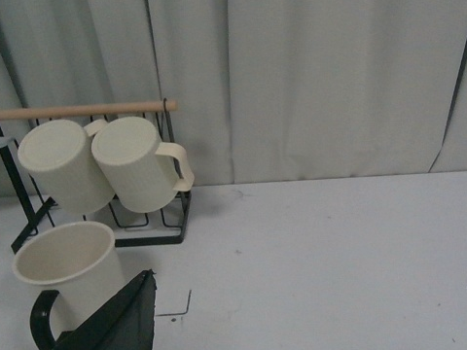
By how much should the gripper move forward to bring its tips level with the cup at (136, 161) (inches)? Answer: 11.7 in
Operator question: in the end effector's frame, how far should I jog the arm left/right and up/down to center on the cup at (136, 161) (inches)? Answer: 5.9 in left, then 4.6 in down
